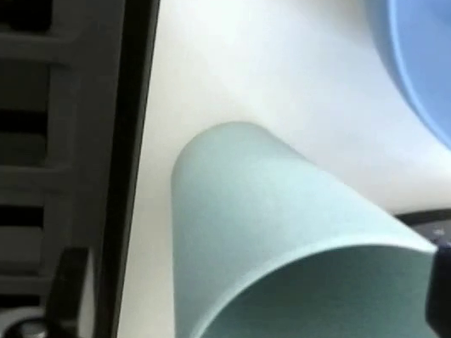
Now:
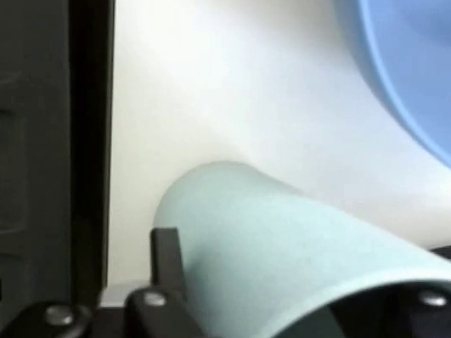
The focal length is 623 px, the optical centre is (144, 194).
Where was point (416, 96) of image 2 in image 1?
[426, 80]
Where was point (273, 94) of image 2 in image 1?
[296, 63]
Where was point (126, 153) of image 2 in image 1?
[157, 105]
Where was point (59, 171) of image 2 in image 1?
[103, 122]
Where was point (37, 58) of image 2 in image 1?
[95, 21]
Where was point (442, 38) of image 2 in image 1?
out of view
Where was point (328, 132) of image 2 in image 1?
[342, 101]
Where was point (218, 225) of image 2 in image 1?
[242, 182]
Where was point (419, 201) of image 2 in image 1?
[415, 170]
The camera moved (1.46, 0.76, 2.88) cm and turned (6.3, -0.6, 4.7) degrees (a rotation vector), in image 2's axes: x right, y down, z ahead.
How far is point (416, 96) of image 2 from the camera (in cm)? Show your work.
Same point in image 1: (426, 80)
Lens distortion: small
With the camera's turn undone = (426, 80) rotated by (-6.3, 0.6, -4.7) degrees = (422, 127)
Shift in y = 127 - 96 = 31 px
Pixels from centre = 127 - 194 = -67 px
Depth = (focal length · move down - pixels from centre · move ahead) / shift = (623 · 0.76 - (-67) · 2.88) / 31 = (473.48 - (-192.96)) / 31 = 666.44 / 31 = 21.5 cm
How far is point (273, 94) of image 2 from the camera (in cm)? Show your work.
Same point in image 1: (296, 63)
Lens distortion: small
With the camera's turn undone = (296, 63) rotated by (-6.3, 0.6, -4.7) degrees = (292, 121)
Shift in y = 121 - 94 = 27 px
Pixels from centre = 121 - 194 = -73 px
Depth = (focal length · move down - pixels from centre · move ahead) / shift = (623 · 0.76 - (-73) · 2.88) / 27 = (473.48 - (-210.24)) / 27 = 683.72 / 27 = 25.3 cm
